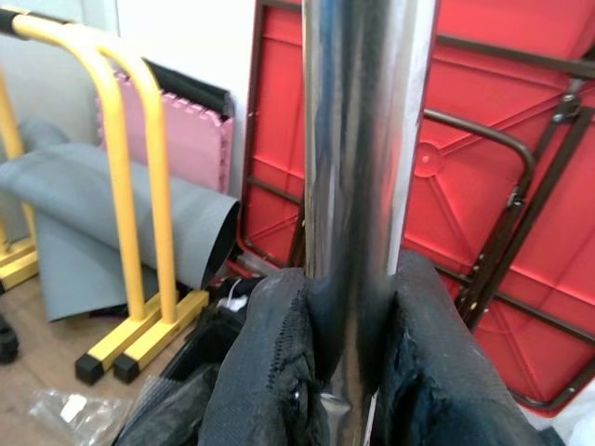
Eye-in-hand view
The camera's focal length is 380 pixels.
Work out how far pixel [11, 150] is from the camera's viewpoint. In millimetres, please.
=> Approximately 994 mm
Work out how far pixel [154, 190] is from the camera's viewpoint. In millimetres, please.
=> Approximately 811 mm
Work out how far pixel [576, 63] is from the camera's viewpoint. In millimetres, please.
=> Approximately 544 mm
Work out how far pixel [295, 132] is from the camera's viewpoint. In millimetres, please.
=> Approximately 870 mm
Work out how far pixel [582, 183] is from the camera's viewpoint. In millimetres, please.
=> Approximately 603 mm
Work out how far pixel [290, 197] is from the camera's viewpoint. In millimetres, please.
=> Approximately 941 mm
